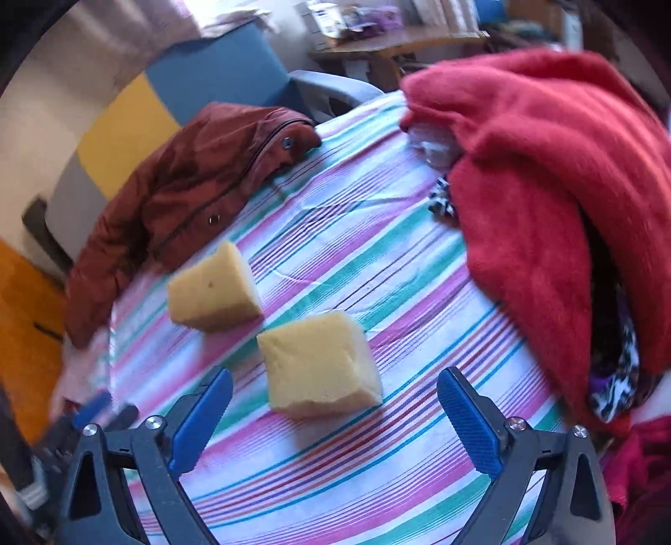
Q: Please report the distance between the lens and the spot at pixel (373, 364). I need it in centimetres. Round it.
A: about 16 centimetres
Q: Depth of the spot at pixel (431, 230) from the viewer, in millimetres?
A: about 191 millimetres
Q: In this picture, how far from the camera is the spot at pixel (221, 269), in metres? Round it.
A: about 0.19 metres
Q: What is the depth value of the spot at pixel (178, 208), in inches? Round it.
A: about 11 inches
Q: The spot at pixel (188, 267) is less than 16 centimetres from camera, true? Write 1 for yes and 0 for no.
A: 0
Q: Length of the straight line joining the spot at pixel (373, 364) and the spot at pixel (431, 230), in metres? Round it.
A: about 0.11 metres
